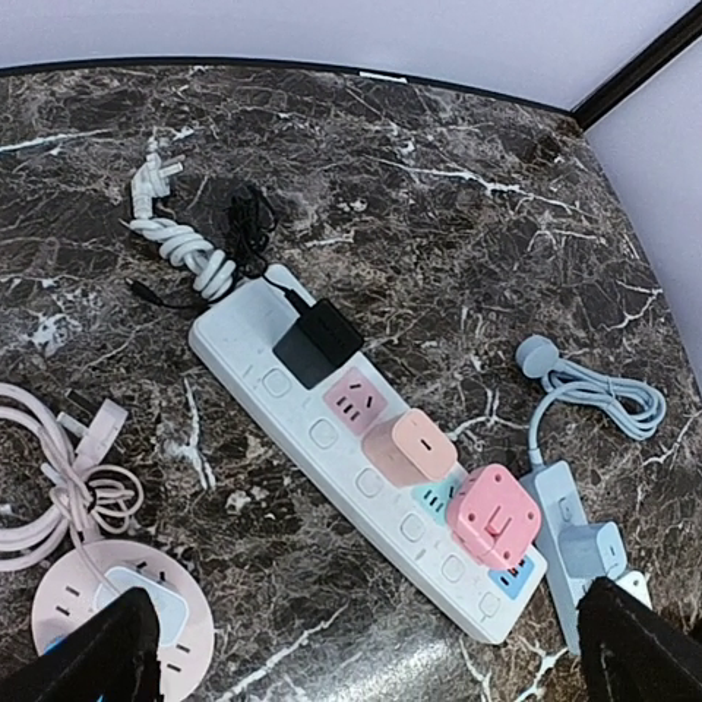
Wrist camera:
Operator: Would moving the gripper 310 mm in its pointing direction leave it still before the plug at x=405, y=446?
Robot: no
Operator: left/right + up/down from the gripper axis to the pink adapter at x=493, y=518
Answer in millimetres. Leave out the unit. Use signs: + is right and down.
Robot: 86, 141
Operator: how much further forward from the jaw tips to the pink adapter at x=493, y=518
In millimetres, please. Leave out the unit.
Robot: 179
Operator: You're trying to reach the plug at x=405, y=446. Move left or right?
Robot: right
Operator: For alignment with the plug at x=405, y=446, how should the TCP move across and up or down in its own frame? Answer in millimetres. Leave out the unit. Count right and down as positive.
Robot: 22, 72
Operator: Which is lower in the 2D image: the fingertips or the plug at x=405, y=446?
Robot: the fingertips
